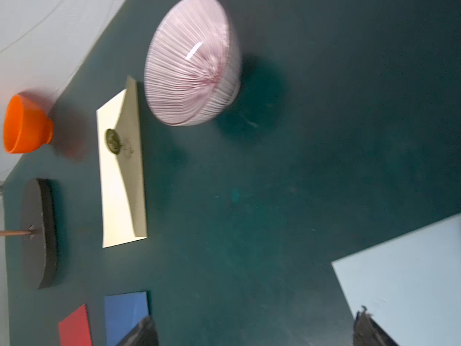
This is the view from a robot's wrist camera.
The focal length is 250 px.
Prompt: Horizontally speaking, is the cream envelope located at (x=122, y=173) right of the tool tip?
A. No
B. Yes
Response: A

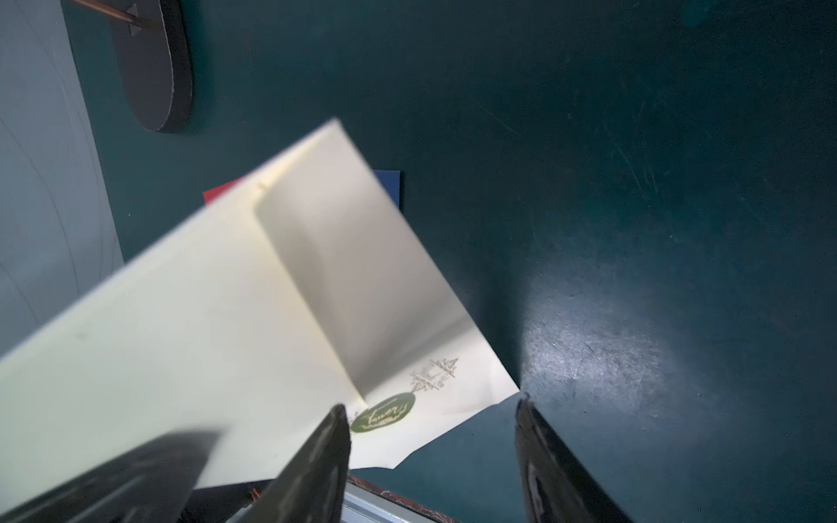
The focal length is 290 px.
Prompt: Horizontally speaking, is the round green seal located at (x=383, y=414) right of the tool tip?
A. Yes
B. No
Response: B

